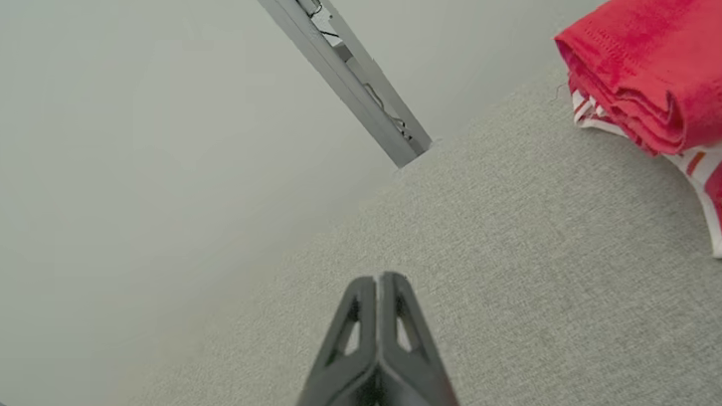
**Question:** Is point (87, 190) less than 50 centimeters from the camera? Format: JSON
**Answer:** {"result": false}

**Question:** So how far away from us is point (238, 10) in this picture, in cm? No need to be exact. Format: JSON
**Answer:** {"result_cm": 66}

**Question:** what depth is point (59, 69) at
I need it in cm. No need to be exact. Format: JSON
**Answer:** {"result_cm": 69}

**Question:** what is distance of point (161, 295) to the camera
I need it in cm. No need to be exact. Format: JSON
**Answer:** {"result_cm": 87}

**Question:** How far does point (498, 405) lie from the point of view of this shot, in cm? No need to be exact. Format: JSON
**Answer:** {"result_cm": 20}

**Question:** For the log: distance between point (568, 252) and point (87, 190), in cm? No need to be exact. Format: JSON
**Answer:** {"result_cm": 75}

